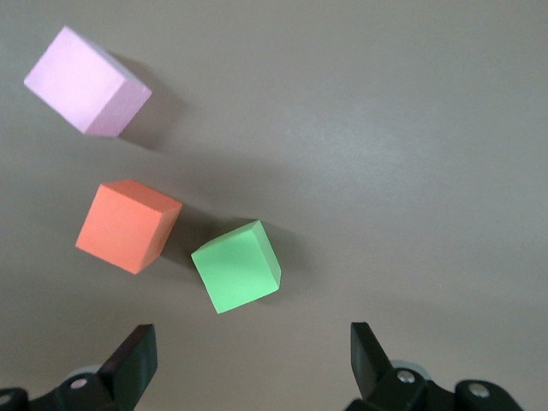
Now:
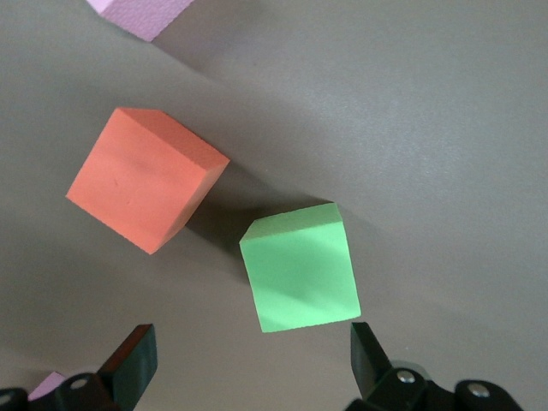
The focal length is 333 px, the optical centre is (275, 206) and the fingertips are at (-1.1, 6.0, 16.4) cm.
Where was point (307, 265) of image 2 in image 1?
[236, 262]
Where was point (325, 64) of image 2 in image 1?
[236, 132]
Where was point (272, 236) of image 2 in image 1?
[211, 247]
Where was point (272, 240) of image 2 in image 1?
[211, 249]
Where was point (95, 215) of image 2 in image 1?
[96, 254]
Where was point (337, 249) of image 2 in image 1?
[254, 247]
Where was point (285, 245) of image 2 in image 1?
[220, 251]
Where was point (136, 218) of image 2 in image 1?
[122, 251]
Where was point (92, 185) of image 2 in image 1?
[91, 235]
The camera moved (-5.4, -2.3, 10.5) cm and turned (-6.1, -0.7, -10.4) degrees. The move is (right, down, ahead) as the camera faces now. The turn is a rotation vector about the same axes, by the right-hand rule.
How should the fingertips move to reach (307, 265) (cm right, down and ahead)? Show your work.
Match in image 1: (236, 262)
Lens distortion: small
Without the rotation = (236, 262) rotated by (6.1, 0.7, 10.4) degrees = (234, 219)
Parallax in x = 234 - 307 = -73 px
Pixels from centre = 234 - 275 = -41 px
Depth = (focal length * move right - pixels from centre * move ahead) / parallax = (333 * (-5.4) - (-41) * 10.5) / (-73) = (-1798.2 - (-430.5)) / (-73) = -1367.7 / (-73) = 18.7 cm
Right of the camera = (x - centre x) * depth / focal length = (307 - 275) * 18.7 / 333 = 1.8 cm
Down from the camera = (y - centre y) * depth / focal length = (265 - 206) * 18.7 / 333 = 3.3 cm
From the fingertips = (right, down, depth) - fingertips = (1.8, 3.3, 18.7) - (-1.1, 6.0, 16.4) = (2.9, -2.7, 2.3) cm
Would closing now pinch that exact spot? no
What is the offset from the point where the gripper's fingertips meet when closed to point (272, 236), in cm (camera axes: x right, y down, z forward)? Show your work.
Match in image 1: (211, 247)
Lens distortion: small
Without the rotation = (211, 247) rotated by (6.1, 0.7, 10.4) degrees = (212, 200)
Parallax in x = 212 - 272 = -60 px
Pixels from centre = 212 - 275 = -63 px
Depth = (focal length * move right - pixels from centre * move ahead) / parallax = (333 * (-5.4) - (-63) * 10.5) / (-60) = (-1798.2 - (-661.5)) / (-60) = -1136.7 / (-60) = 18.9 cm
Right of the camera = (x - centre x) * depth / focal length = (272 - 275) * 18.9 / 333 = -0.2 cm
Down from the camera = (y - centre y) * depth / focal length = (236 - 206) * 18.9 / 333 = 1.7 cm
From the fingertips = (right, down, depth) - fingertips = (-0.2, 1.7, 18.9) - (-1.1, 6.0, 16.4) = (0.9, -4.3, 2.5) cm
Would closing now pinch that exact spot? no
